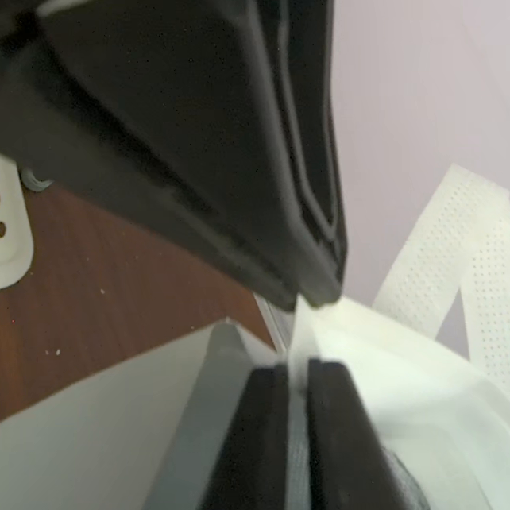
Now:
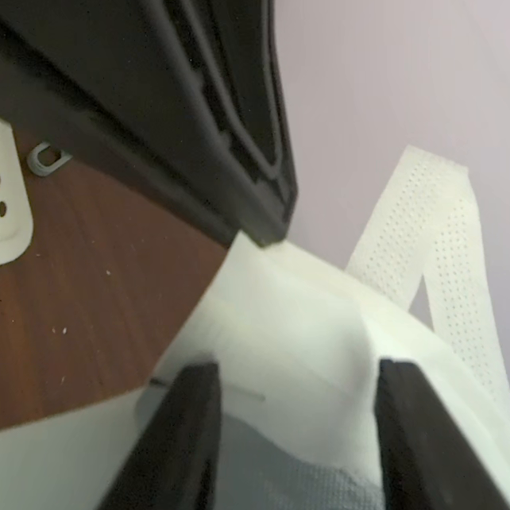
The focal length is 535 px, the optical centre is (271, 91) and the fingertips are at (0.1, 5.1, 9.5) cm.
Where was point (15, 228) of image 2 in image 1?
[15, 250]
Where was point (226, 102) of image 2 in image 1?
[301, 170]
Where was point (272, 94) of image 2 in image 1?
[330, 149]
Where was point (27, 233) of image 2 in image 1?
[27, 256]
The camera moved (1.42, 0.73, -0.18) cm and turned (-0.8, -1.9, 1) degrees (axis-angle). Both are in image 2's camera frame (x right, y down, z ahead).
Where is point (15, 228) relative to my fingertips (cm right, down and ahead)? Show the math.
Match in image 1: (15, 250)
Lens distortion: small
With the camera's turn undone = (15, 250) rotated by (0.8, 1.9, -1) degrees = (40, 244)
Parallax in x = 40 − 15 = 25 px
Pixels from centre = 40 − 271 = -231 px
Depth = (focal length × move right − pixels from centre × move ahead) ÷ parallax = (535 × 1.42 − (-231) × (-0.18)) ÷ 25 = (759.7 − 41.58) ÷ 25 = 718.12 ÷ 25 = 28.7 cm
Right of the camera ≈ -13.8 cm
Down from the camera ≈ 6.9 cm
From the fingertips = (right, down, depth) − fingertips = (-13.8, 6.9, 28.7) − (0.1, 5.1, 9.5) = (-13.9, 1.8, 19.2) cm
If I closed now, would that point be between the fingertips? no
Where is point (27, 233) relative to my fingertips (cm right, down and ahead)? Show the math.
Match in image 1: (27, 256)
Lens distortion: small
With the camera's turn undone = (27, 256) rotated by (0.8, 1.9, -1) degrees = (52, 250)
Parallax in x = 52 − 27 = 25 px
Pixels from centre = 52 − 271 = -219 px
Depth = (focal length × move right − pixels from centre × move ahead) ÷ parallax = (535 × 1.42 − (-219) × (-0.18)) ÷ 25 = (759.7 − 39.42) ÷ 25 = 720.28 ÷ 25 = 28.8 cm
Right of the camera ≈ -13.2 cm
Down from the camera ≈ 7.1 cm
From the fingertips = (right, down, depth) − fingertips = (-13.2, 7.1, 28.8) − (0.1, 5.1, 9.5) = (-13.3, 2.0, 19.3) cm
If I closed now, would that point be between the fingertips? no
